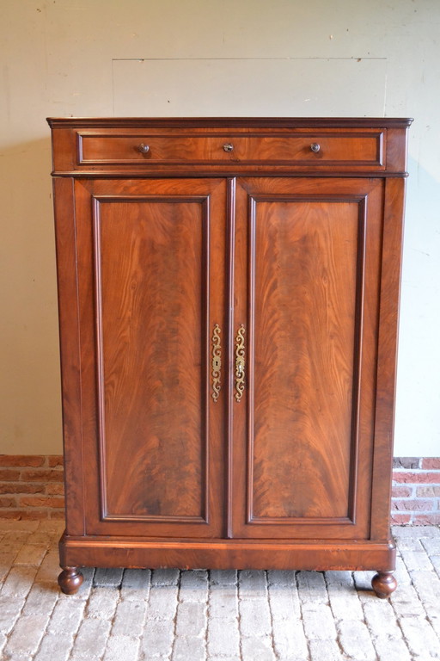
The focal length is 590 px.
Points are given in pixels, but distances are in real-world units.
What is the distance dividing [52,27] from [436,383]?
231cm

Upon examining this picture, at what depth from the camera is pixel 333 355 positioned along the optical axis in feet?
6.86

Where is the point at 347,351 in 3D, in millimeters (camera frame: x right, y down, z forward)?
(453, 75, 2088)

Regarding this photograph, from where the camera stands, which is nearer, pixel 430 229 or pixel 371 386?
pixel 371 386

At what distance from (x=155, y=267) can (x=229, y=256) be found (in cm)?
26

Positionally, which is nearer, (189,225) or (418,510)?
(189,225)

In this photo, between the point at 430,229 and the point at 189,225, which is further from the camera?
the point at 430,229

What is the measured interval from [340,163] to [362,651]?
5.33 ft

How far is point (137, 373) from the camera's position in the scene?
2.12m

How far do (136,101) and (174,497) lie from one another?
5.45 ft

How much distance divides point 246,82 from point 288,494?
1.71 m

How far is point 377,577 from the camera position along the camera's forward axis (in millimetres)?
2221

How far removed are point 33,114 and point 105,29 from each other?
1.54 feet

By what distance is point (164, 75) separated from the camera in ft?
8.28

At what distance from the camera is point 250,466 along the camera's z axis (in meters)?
2.15

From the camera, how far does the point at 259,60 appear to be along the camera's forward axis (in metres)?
2.51

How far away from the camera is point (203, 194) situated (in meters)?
2.01

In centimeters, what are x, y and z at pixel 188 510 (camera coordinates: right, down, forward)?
(-12, 67, 218)

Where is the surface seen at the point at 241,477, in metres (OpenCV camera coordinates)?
(0.08, 0.54, 2.15)

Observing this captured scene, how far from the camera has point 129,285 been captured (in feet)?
6.80

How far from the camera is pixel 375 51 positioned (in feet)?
8.21
